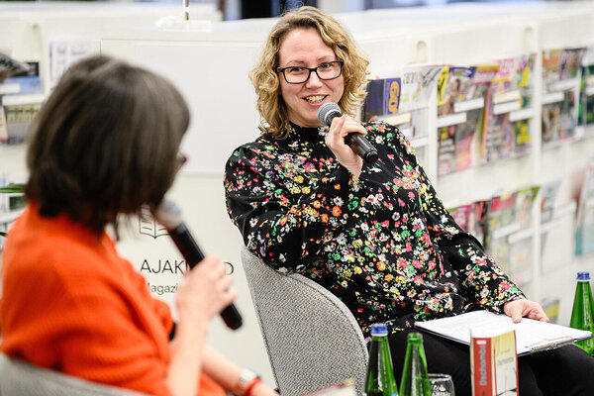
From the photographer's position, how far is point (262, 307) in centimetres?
400

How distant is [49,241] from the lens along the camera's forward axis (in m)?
2.26

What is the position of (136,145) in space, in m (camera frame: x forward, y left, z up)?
(2.29, 0.24, 0.08)

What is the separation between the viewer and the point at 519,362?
385cm

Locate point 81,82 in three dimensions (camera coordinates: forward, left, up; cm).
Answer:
(233, 33, 18)

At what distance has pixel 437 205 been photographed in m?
4.42

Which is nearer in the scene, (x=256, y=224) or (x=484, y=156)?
(x=256, y=224)

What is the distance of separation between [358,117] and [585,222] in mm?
3493

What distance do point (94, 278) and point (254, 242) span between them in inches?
62.3

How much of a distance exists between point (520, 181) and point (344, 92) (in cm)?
270

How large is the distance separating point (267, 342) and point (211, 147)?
0.92 meters

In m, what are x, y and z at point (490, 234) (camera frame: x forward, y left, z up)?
(6.33, -0.81, -0.15)

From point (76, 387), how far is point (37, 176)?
33 centimetres

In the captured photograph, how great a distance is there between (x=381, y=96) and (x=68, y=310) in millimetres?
2888

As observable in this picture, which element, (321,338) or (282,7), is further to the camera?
(282,7)

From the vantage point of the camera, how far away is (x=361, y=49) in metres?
4.93

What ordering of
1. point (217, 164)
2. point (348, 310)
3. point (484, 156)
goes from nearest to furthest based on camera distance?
point (348, 310) → point (217, 164) → point (484, 156)

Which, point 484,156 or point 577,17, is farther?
point 577,17

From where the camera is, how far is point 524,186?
6.94 meters

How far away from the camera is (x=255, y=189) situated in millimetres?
3966

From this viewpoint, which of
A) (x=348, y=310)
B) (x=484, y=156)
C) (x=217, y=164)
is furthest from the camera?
(x=484, y=156)

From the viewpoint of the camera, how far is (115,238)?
2.47 m

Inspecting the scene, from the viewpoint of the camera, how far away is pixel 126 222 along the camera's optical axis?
2.42 m
